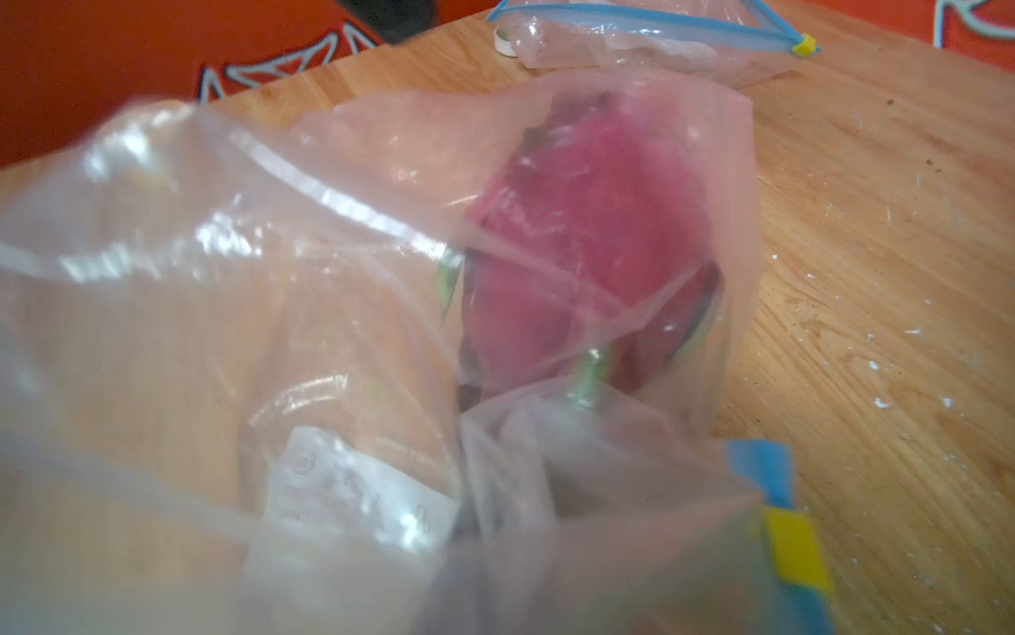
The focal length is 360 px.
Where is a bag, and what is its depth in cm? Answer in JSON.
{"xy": [731, 43], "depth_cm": 24.6}
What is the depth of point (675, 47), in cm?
25.9
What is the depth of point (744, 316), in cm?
17.8
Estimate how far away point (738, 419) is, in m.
0.15
